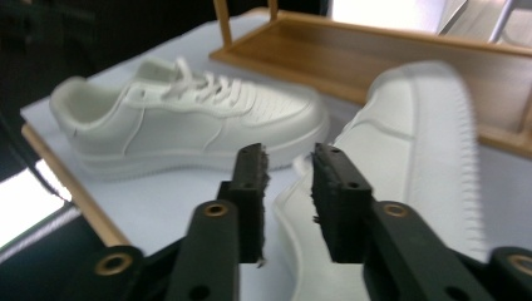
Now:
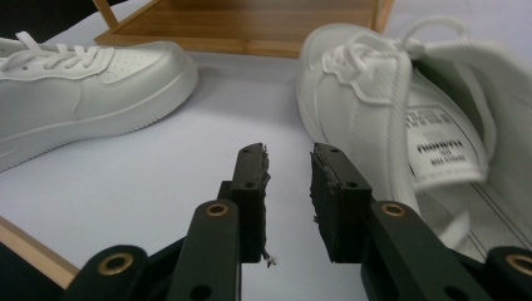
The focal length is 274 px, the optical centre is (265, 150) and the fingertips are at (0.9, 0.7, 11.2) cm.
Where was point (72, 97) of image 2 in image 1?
[211, 131]
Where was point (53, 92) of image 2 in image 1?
[196, 124]
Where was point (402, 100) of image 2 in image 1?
out of view
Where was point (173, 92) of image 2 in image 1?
[306, 144]
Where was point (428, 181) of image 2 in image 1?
out of view
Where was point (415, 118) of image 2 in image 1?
out of view
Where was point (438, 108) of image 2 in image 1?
out of view
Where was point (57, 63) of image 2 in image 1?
[206, 97]
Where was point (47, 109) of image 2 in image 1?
[184, 138]
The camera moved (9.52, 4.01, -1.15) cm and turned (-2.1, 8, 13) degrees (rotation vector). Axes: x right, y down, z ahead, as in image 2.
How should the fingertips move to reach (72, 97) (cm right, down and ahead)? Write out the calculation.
Same point in image 1: (211, 131)
Lens distortion: small
With the camera's turn undone = (211, 131) rotated by (2.1, -8, -13) degrees = (166, 138)
Disparity in x = 166 - 72 = 94 px
Pixels from centre = 166 - 265 = -99 px
Depth = (focal length * move right - pixels from centre * move ahead) / disparity = (274 * 9.52 - (-99) * (-1.15)) / 94 = (2608.48 - 113.85) / 94 = 2494.63 / 94 = 26.5 cm
Right of the camera: about -18.9 cm
Down from the camera: about -5.2 cm
Offset = (right, down, depth) - fingertips = (-18.9, -5.2, 26.5) - (0.9, 0.7, 11.2) = (-19.8, -5.9, 15.3) cm
Is that point where the fingertips would close? no
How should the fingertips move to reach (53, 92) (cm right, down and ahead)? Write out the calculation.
Same point in image 1: (196, 124)
Lens distortion: small
With the camera's turn undone = (196, 124) rotated by (2.1, -8, -13) degrees = (148, 134)
Disparity in x = 148 - 53 = 95 px
Pixels from centre = 148 - 265 = -117 px
Depth = (focal length * move right - pixels from centre * move ahead) / disparity = (274 * 9.52 - (-117) * (-1.15)) / 95 = (2608.48 - 134.55) / 95 = 2473.93 / 95 = 26.0 cm
Right of the camera: about -20.4 cm
Down from the camera: about -5.6 cm
Offset = (right, down, depth) - fingertips = (-20.4, -5.6, 26.0) - (0.9, 0.7, 11.2) = (-21.3, -6.3, 14.8) cm
Is that point where the fingertips would close? no
